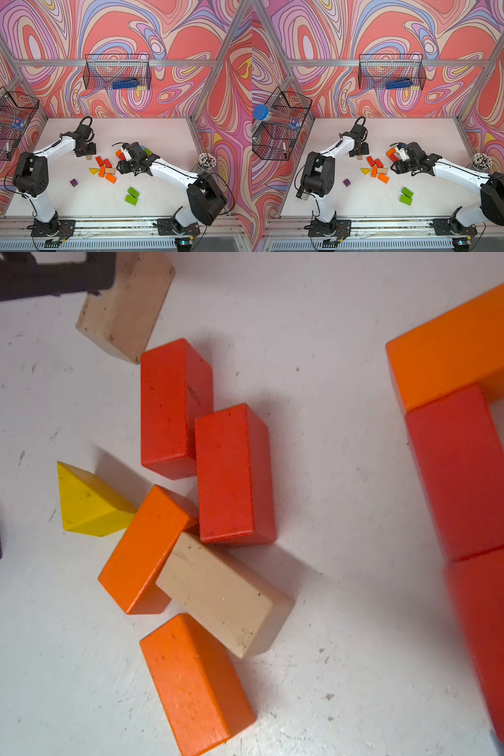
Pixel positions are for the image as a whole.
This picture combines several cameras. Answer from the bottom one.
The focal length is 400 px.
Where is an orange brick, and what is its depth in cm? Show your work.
Position in the image: (144, 549)
Edges: (123, 609), (182, 497)
Apparent size = √((182 − 123)² + (609 − 497)²) = 127 px
Real size ≈ 6.3 cm
Depth = focal length × real size ÷ apparent size = 400 × 6.3 ÷ 127 = 19.8 cm
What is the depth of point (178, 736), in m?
0.189
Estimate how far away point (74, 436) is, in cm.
27.4
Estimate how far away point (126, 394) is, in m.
0.260
